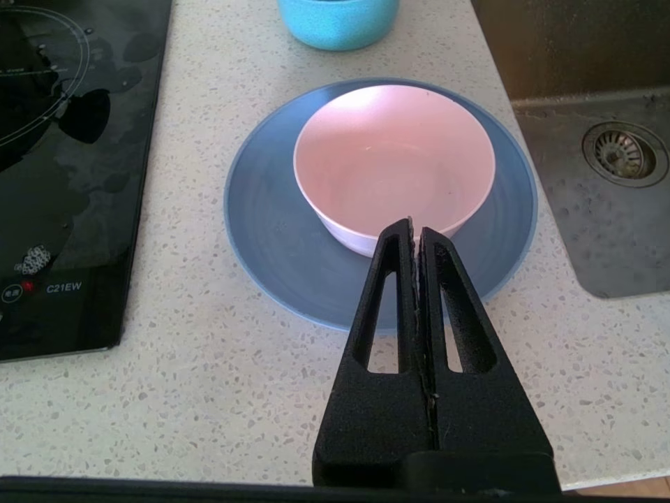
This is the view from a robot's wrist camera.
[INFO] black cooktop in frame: Yes
